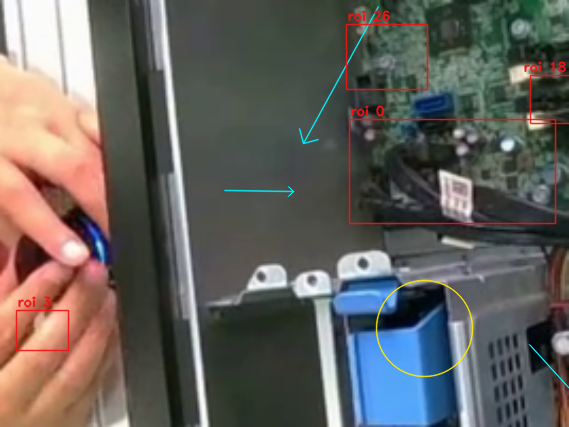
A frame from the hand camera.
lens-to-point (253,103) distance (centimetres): 29
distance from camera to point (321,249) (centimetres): 33
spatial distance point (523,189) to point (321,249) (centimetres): 9
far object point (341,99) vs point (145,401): point (341,99)
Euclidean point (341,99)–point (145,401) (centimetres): 17
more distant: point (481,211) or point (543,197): point (543,197)
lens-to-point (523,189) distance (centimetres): 33
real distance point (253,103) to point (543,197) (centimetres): 13
